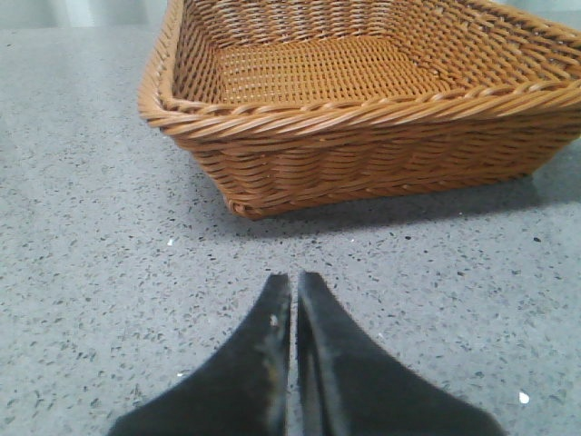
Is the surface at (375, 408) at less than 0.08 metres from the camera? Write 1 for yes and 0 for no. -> 1
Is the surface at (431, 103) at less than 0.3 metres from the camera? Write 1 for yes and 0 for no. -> 1
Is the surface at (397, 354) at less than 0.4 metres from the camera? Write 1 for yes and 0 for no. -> 1
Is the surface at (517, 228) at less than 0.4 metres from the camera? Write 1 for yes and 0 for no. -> 1
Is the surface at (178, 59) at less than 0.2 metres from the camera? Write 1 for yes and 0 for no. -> 0
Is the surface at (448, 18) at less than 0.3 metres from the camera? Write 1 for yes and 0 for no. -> 0
